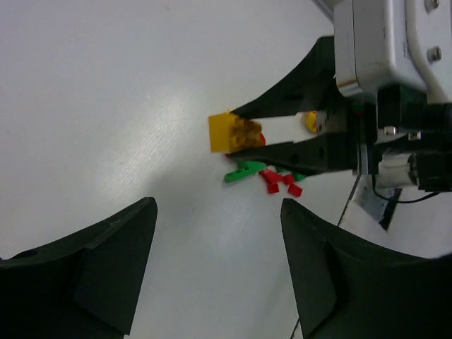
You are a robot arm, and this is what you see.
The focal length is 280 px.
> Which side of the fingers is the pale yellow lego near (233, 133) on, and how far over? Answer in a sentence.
The lateral move that lines the hand up with the pale yellow lego near (233, 133) is 1.0 centimeters right.
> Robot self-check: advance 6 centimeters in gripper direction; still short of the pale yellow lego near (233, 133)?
Yes.
